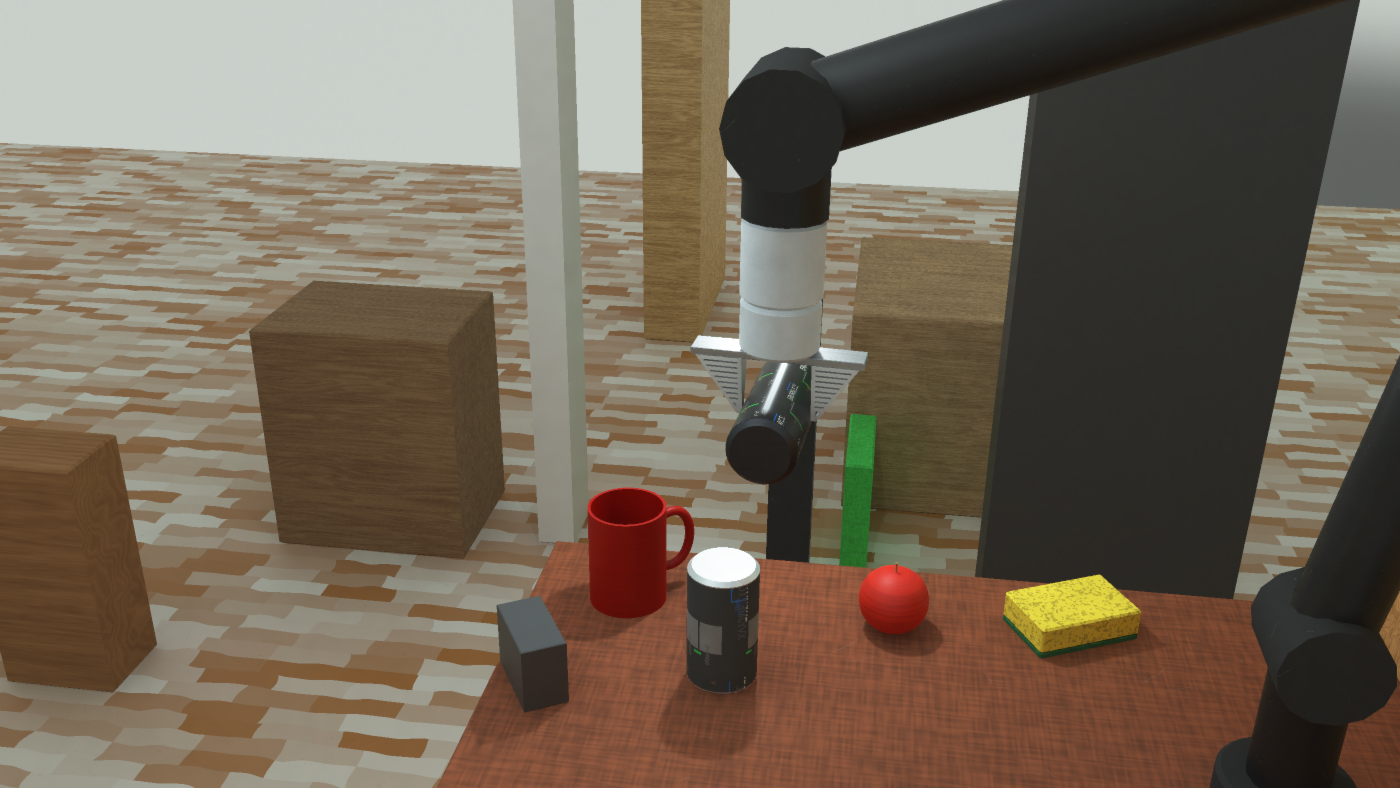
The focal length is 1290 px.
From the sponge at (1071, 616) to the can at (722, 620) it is thirty-five centimetres.
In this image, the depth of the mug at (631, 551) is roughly one hundred twenty-six centimetres.
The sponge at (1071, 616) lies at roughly one hundred twenty-five centimetres from the camera.
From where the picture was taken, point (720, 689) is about one hundred eighteen centimetres away.
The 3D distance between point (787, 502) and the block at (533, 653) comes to one hundred eighteen centimetres.
